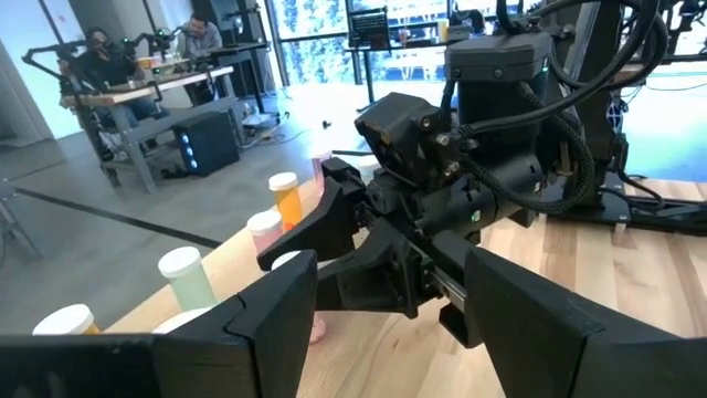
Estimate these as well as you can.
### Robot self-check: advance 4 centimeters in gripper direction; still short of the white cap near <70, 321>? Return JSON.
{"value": true}

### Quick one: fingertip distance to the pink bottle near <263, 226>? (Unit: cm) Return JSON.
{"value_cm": 18.2}

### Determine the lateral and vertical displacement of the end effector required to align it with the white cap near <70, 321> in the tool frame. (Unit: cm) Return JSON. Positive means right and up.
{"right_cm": -17.3, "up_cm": -7.7}

